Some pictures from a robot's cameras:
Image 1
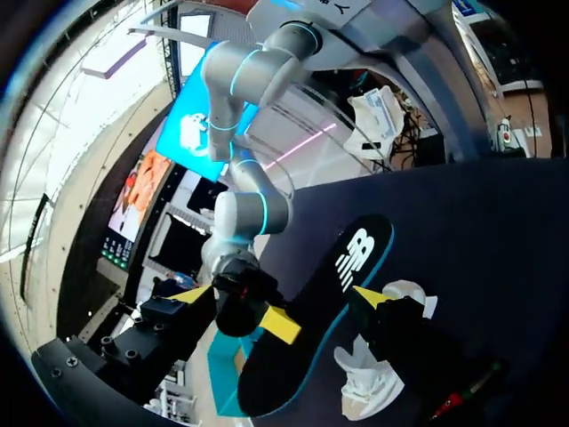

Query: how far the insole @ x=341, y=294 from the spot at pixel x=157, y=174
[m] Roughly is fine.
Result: roughly 7.2 m
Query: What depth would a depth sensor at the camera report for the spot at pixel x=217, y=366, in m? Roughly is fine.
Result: Roughly 0.6 m from the viewpoint.
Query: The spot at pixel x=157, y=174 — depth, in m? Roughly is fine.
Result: 5.6 m from the camera.
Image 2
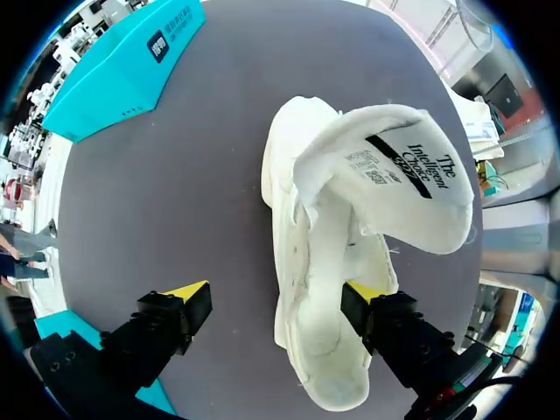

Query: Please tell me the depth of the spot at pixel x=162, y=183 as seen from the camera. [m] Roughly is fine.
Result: I'd say 0.2 m.
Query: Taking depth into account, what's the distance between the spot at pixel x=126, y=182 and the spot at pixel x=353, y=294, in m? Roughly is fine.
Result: I'd say 0.3 m.
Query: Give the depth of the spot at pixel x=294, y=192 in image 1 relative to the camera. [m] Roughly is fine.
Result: The spot at pixel x=294, y=192 in image 1 sits about 1.1 m away.
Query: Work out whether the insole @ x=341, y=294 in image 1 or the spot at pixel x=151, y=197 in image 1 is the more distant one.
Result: It's the spot at pixel x=151, y=197 in image 1.
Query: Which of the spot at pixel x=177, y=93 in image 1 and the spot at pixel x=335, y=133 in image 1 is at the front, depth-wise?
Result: The nearer one is the spot at pixel x=335, y=133 in image 1.
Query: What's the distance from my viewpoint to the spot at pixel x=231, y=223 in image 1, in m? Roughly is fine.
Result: 0.4 m, roughly.
